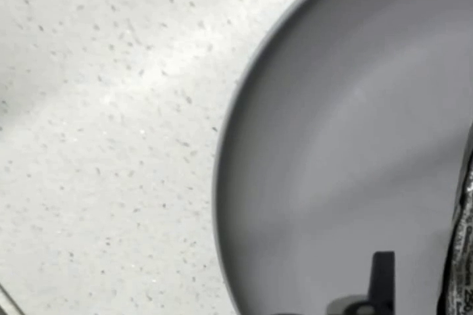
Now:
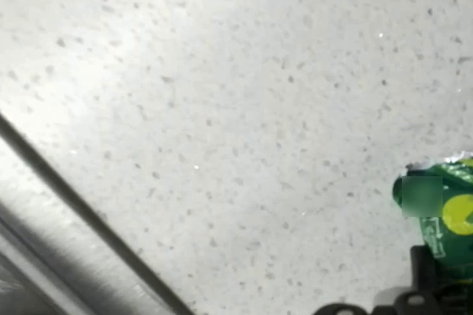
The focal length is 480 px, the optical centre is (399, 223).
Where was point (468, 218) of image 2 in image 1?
out of view
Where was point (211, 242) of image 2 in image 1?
out of view
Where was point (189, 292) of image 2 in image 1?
out of view
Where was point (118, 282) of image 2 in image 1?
out of view
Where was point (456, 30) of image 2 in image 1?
out of view
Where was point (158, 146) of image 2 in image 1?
out of view
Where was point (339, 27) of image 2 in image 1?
out of view
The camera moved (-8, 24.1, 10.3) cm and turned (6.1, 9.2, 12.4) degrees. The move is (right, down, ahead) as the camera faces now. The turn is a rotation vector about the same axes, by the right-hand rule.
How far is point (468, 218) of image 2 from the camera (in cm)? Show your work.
Same point in image 1: out of view, so can't triangulate
Depth by eye ≈ 15.9 cm
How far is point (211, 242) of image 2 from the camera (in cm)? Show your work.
Same point in image 1: out of view, so can't triangulate
Depth by eye ≈ 19.0 cm
